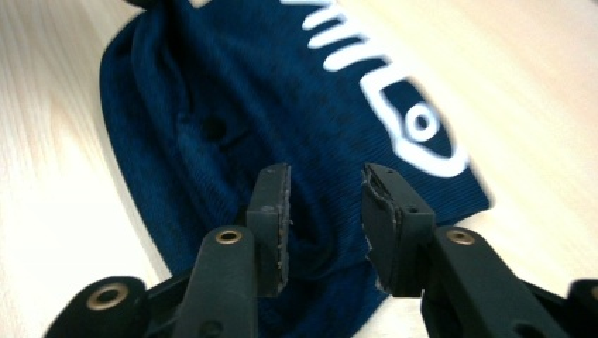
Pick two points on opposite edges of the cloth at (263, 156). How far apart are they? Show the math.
True size ≈ 15.0 cm
Edges: (161, 252), (378, 49)
Apparent size = sqrt((378 - 161)^2 + (252 - 49)^2) = 297 px
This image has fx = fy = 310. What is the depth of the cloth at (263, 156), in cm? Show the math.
Distance from the camera = focal length * true size / apparent size = 310 * 15.0 / 297 = 15.7 cm
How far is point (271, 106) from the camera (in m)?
0.144
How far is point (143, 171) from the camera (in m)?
0.155
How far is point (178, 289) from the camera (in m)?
0.065
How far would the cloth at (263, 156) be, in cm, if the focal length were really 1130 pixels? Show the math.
Distance from the camera = focal length * true size / apparent size = 1130 * 15.0 / 297 = 57.1 cm
